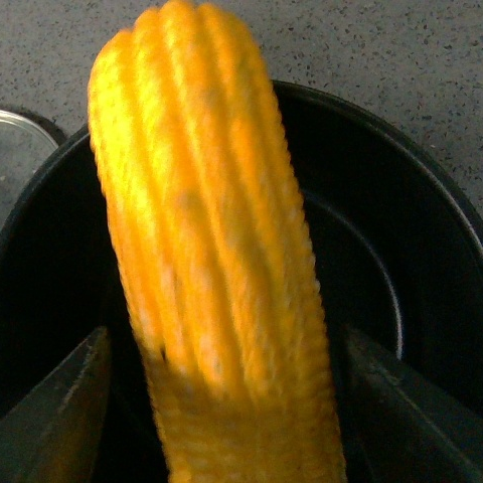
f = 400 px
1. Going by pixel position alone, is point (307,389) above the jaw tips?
no
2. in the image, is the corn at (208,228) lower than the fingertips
no
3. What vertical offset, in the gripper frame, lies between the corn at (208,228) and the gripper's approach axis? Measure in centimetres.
3.2 cm up
